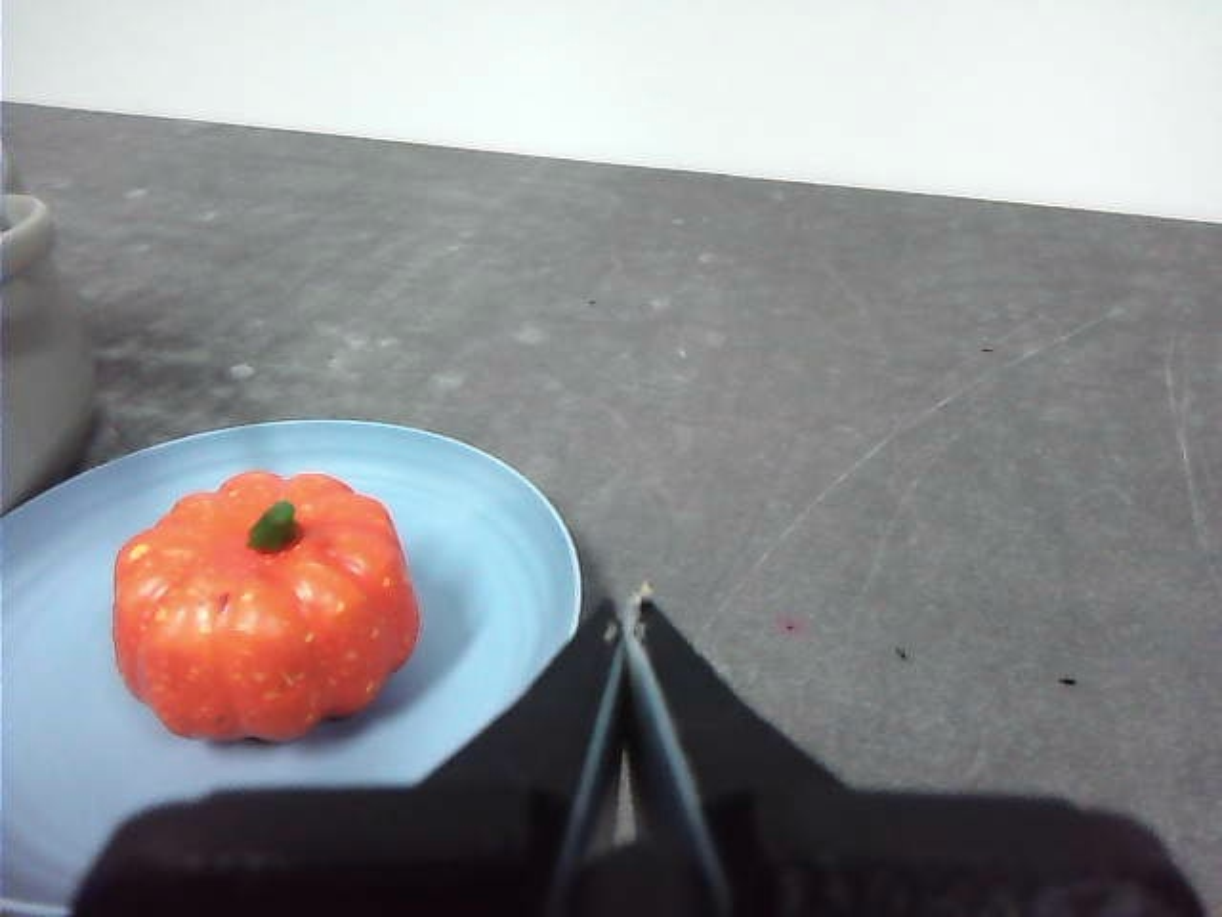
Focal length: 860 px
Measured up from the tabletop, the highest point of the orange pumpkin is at 64mm.
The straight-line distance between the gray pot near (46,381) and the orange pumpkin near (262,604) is 146mm.
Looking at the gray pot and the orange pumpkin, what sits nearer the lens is the orange pumpkin.
